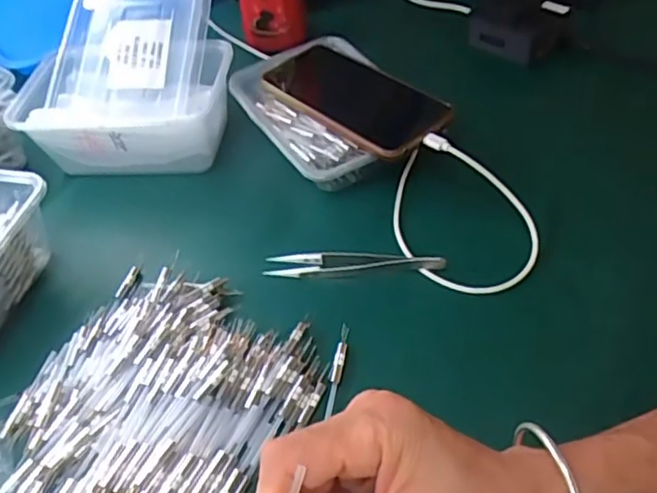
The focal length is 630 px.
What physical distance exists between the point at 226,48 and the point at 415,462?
42.9 centimetres

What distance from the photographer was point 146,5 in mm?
582

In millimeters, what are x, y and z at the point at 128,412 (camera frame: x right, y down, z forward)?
(-117, 97, 368)

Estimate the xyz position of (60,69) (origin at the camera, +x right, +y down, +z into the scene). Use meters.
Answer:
(-0.239, -0.158, 0.572)

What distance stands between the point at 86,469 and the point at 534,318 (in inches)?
11.34

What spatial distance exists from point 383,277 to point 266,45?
13.20 inches

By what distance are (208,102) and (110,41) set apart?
0.10 m

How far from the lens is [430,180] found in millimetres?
476

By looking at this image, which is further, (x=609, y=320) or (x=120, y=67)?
(x=120, y=67)

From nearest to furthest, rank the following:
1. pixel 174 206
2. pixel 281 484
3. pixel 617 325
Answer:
pixel 281 484 → pixel 617 325 → pixel 174 206

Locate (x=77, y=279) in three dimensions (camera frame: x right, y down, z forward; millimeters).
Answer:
(-202, 27, 511)

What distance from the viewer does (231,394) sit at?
36.8 cm

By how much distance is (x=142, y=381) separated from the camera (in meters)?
0.38

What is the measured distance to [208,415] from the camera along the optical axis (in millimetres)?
357

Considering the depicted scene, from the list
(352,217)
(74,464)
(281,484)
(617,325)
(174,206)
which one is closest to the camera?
(281,484)

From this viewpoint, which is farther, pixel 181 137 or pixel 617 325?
pixel 181 137

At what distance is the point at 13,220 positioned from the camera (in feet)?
1.43

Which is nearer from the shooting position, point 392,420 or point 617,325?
point 392,420

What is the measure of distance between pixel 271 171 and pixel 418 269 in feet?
0.50

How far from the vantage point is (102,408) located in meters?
0.37

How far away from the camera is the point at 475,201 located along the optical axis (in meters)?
0.46

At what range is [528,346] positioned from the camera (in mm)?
404

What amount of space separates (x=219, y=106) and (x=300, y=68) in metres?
0.17
